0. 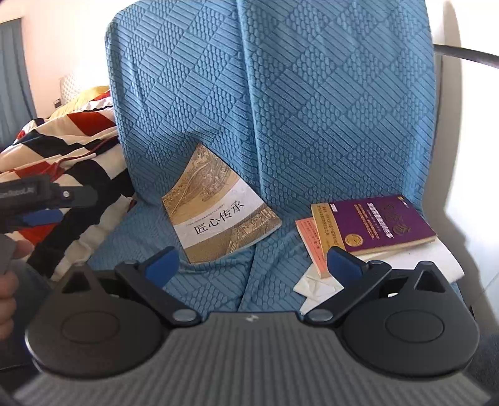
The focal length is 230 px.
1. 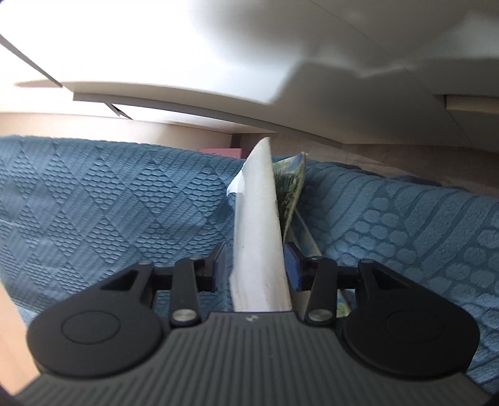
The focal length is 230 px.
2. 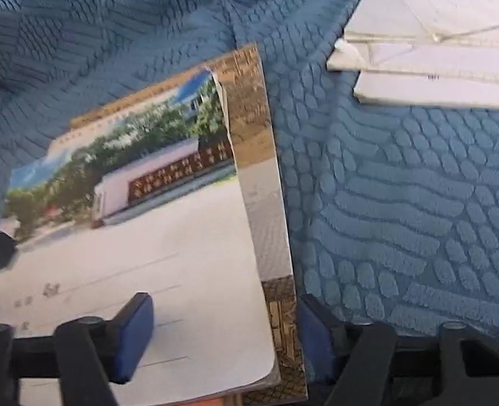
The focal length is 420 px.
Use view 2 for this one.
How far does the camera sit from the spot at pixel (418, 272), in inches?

~6.8 in

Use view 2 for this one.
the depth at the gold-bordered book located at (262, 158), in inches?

~9.3 in

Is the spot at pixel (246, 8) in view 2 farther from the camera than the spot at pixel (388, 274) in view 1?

yes

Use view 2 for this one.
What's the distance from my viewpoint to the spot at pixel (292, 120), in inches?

~10.2 in

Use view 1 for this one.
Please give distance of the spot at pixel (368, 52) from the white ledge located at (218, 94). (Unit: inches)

~9.2 in

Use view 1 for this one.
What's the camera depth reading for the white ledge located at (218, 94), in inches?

~12.5 in

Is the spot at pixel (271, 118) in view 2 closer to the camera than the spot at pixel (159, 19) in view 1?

no

